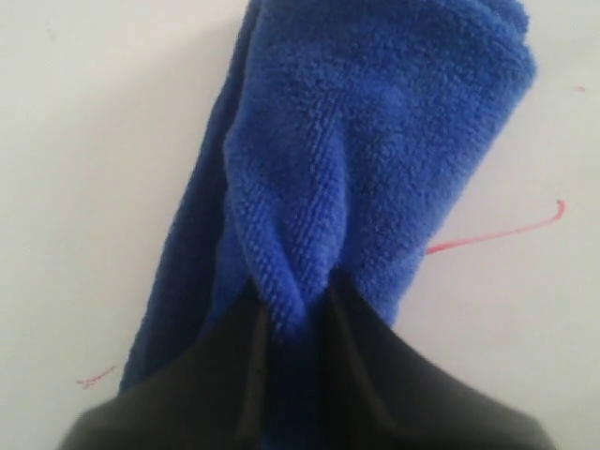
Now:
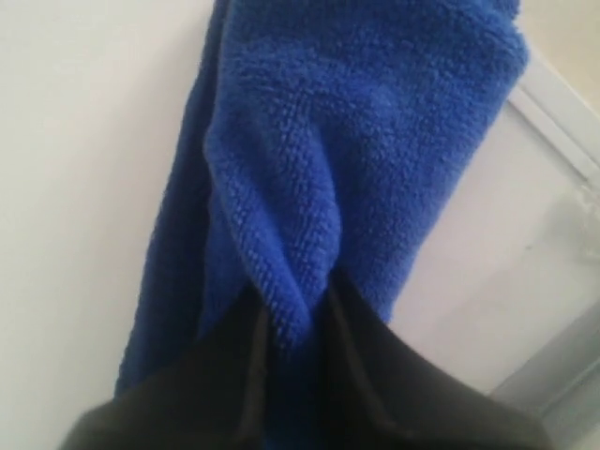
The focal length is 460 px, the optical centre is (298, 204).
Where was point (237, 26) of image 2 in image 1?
moved
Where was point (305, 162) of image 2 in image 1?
moved
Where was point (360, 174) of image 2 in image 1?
moved
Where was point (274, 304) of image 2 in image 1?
moved
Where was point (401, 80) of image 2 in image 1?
moved
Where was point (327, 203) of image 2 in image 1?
moved
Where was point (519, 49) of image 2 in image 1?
moved
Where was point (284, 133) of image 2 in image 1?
moved
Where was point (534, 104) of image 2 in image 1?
out of view
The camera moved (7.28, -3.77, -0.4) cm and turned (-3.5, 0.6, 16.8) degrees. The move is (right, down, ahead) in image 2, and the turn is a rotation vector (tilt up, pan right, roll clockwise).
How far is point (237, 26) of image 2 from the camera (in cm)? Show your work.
In image 1: it moved, so can't triangulate
Depth: about 11.7 cm
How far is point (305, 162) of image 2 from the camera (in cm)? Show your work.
In image 1: it moved, so can't triangulate
Depth: about 10.8 cm
